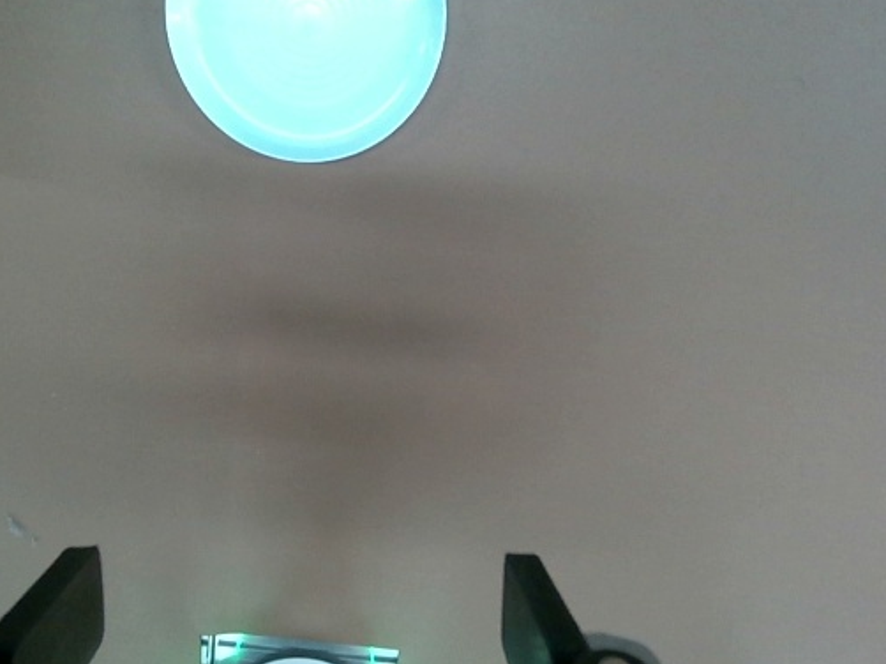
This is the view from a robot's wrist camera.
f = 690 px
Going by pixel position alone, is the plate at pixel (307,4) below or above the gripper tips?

above

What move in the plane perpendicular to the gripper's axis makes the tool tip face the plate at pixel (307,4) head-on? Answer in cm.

1.7 to the left and 23.7 up

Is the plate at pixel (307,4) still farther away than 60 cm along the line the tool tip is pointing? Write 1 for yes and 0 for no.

0

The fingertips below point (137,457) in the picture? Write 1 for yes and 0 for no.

1

